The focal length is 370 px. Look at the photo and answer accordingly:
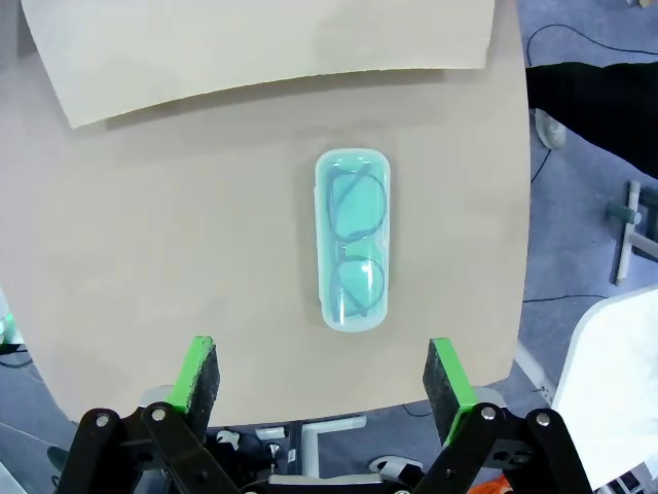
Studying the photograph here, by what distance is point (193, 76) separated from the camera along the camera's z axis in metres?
0.23

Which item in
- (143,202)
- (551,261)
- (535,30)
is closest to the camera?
(143,202)

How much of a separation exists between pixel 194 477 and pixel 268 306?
0.927ft

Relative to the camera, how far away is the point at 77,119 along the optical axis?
23.7 centimetres

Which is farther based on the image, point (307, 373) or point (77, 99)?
point (307, 373)

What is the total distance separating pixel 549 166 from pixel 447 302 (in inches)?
45.14

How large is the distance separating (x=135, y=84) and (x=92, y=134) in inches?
3.56

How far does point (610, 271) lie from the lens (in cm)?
136.7

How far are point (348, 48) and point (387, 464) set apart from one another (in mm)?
1871

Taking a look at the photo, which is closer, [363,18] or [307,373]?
[363,18]

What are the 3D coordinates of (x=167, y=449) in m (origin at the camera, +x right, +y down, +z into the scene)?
(-0.040, 0.048, 0.076)

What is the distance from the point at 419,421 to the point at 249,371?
4.929 feet

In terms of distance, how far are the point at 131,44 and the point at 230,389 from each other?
348 mm

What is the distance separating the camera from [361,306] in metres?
0.32

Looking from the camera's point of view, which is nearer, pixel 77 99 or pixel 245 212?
pixel 77 99

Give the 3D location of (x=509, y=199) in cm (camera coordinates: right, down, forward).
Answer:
(17.3, -5.3, 32.7)

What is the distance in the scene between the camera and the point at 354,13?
8.34 inches

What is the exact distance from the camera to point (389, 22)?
218 mm

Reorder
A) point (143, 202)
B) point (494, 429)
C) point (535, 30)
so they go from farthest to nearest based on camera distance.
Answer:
point (535, 30) > point (143, 202) > point (494, 429)

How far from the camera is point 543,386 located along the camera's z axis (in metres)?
0.65

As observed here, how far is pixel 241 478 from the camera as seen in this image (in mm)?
1437

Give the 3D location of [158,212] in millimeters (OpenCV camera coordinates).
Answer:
(-155, -38, 309)

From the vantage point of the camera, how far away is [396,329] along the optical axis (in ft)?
1.22
